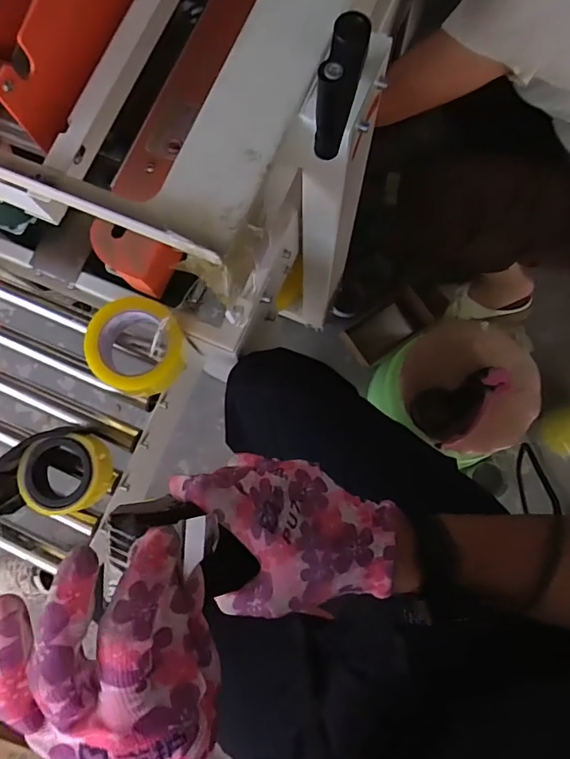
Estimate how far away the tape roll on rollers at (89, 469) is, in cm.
56.1
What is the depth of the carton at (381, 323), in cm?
117.5
